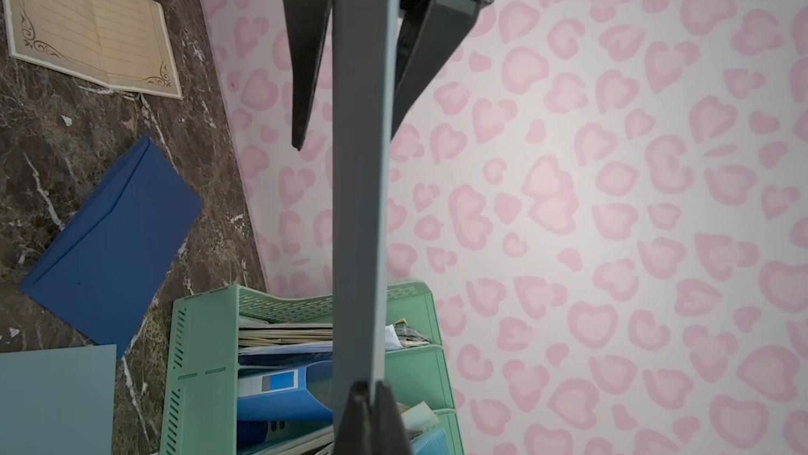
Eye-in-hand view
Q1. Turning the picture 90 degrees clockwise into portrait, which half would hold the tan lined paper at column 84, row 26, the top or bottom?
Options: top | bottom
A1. top

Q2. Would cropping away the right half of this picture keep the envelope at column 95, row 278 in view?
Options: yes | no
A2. yes

